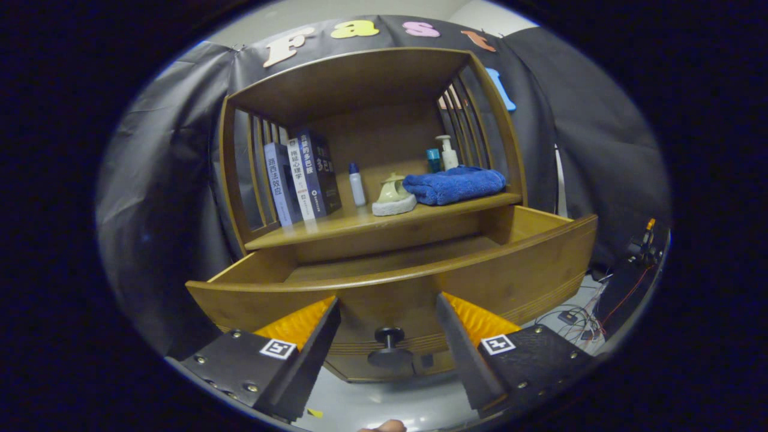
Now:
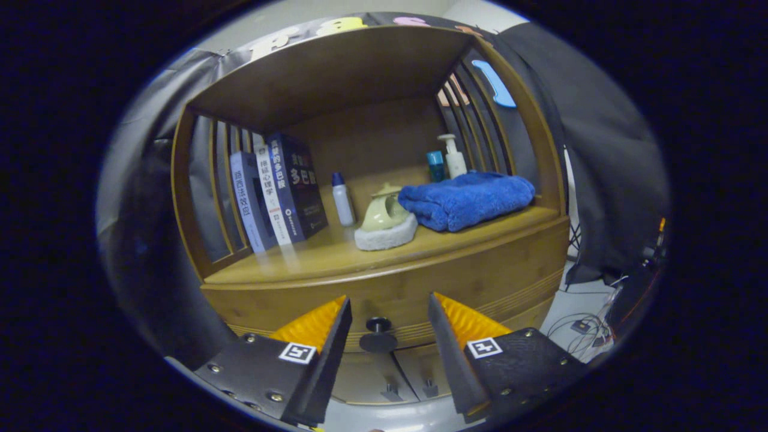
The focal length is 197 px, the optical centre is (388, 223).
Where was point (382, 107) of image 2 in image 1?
[391, 109]
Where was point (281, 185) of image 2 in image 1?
[309, 171]
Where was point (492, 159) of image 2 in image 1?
[477, 156]
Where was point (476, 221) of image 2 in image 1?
[456, 198]
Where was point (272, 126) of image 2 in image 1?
[294, 121]
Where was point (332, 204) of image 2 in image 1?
[348, 188]
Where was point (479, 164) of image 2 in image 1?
[468, 159]
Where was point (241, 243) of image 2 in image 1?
[272, 218]
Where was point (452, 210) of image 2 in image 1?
[439, 190]
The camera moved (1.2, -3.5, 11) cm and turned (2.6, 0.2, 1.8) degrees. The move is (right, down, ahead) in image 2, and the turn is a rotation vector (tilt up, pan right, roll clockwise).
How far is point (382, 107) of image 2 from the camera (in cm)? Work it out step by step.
Same point in image 1: (391, 109)
Lens distortion: too large to triangulate
Depth ≈ 47.4 cm
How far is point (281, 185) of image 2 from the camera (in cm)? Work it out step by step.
Same point in image 1: (309, 171)
Lens distortion: too large to triangulate
Depth ≈ 35.5 cm
